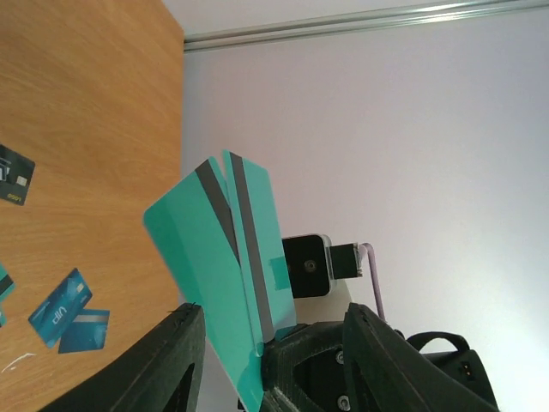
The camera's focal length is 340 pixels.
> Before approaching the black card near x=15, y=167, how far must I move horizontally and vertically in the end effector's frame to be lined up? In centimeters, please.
left 28 centimeters, down 5 centimeters
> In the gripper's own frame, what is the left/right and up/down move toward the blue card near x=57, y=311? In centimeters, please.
left 27 centimeters, down 23 centimeters
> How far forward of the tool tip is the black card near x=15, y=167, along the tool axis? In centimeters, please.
roughly 27 centimeters
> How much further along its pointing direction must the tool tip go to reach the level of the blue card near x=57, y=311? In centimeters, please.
roughly 24 centimeters
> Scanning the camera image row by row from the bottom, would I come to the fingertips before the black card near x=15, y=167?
yes
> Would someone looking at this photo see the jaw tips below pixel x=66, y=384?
no
